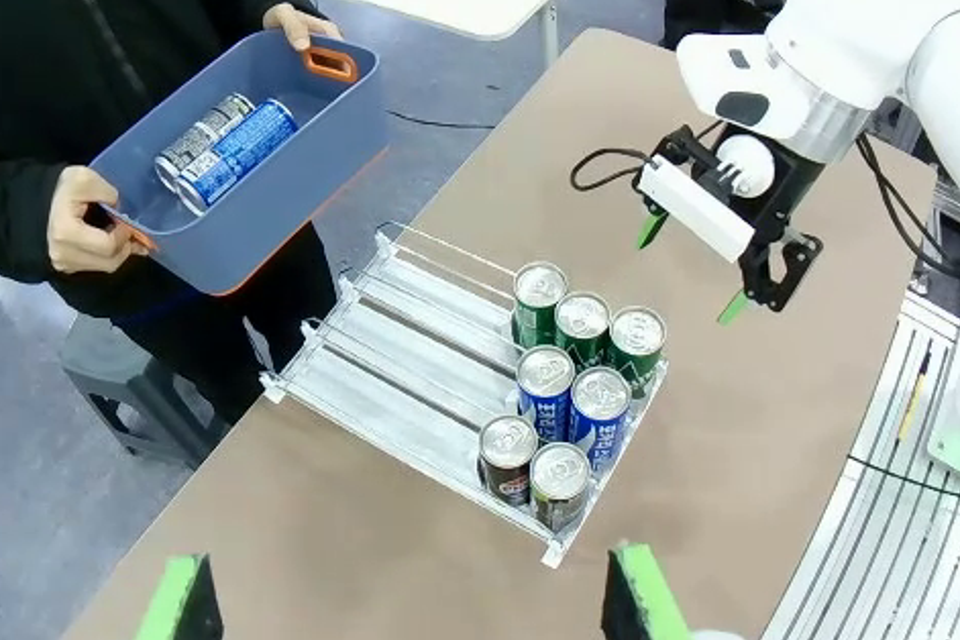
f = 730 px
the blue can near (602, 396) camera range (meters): 0.618
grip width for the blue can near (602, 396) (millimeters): 48
